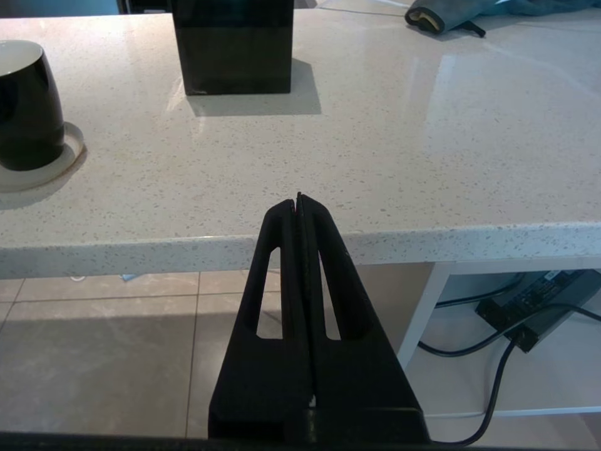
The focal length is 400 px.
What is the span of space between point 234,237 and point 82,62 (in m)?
0.40

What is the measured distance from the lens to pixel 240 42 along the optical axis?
0.43m

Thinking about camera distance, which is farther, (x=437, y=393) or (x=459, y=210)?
(x=437, y=393)

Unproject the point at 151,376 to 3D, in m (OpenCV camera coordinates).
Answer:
(-0.426, 0.431, 1.109)

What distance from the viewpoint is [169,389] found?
1.09 meters

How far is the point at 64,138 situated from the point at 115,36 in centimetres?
27.5

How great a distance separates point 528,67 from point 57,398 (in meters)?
1.29

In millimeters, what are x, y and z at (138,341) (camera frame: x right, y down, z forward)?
(-492, 353, 1180)

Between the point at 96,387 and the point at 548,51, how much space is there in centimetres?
125.0

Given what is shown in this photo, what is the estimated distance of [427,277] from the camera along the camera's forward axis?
1.192 feet

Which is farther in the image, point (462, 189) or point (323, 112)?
point (323, 112)

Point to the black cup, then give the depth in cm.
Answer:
(1,100), 30.1 cm

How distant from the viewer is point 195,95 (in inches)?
18.27

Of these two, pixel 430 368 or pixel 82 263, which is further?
pixel 430 368

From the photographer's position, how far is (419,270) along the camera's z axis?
373mm

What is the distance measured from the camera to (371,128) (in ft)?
1.37

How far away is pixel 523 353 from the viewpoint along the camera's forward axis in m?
0.69

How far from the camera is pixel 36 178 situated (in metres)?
0.35
